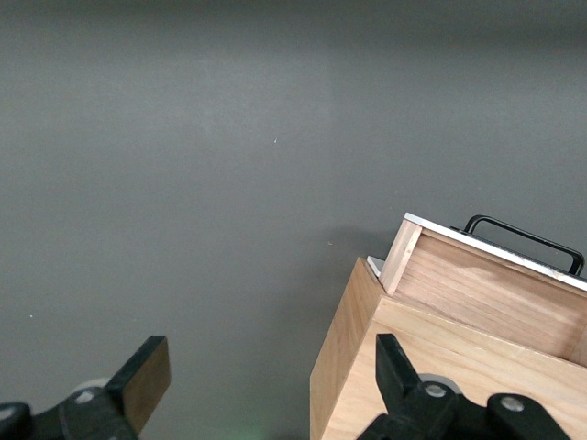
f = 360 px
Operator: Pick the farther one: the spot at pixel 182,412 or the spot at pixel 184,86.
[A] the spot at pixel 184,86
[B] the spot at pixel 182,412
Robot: [B]
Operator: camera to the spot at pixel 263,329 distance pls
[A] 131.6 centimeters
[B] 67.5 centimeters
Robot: [B]
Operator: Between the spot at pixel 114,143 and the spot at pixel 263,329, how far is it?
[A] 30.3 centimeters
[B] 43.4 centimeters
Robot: [B]
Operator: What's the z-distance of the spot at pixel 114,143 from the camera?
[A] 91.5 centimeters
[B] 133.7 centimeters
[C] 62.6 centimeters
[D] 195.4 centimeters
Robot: [C]
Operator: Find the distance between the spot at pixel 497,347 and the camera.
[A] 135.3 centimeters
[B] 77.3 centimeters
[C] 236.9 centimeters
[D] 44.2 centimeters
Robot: [D]
